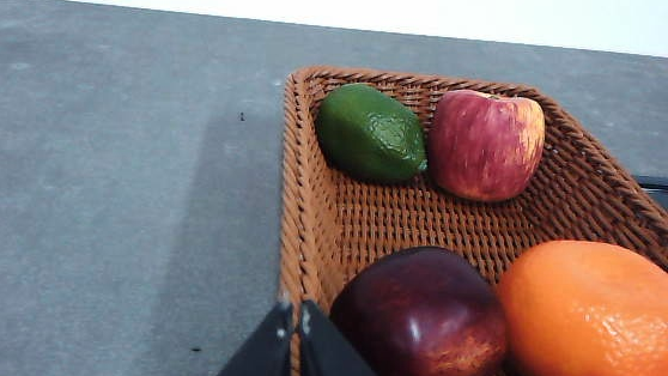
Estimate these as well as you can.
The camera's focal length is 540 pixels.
The red apple at 485,137 measures 7 cm across.
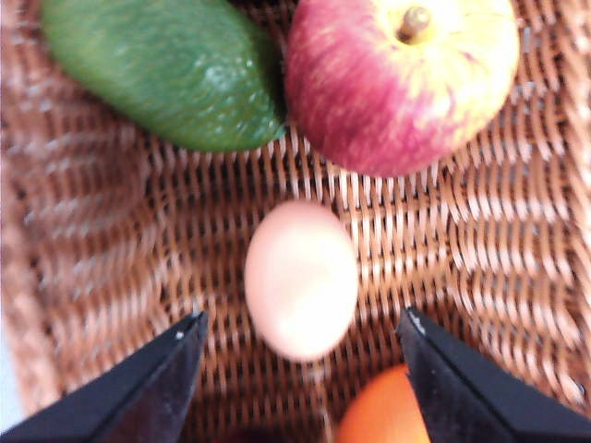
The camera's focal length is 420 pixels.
The egg at 300,268 measures 4 cm across.
